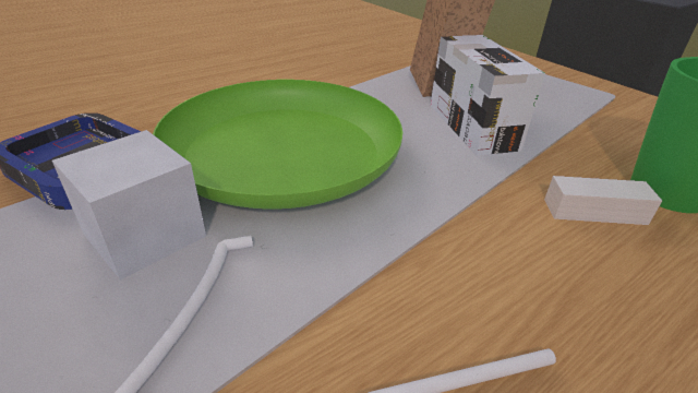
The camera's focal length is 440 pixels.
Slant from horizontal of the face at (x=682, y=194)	83°
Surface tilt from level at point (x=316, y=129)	0°
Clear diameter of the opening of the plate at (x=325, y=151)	7 in
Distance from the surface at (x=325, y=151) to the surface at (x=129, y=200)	6 in
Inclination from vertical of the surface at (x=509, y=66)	90°
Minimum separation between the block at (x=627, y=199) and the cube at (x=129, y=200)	9 in
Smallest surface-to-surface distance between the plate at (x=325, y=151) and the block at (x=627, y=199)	4 in
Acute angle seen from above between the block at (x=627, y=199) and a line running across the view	4°
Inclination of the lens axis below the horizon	36°
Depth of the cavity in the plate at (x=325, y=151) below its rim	1 in
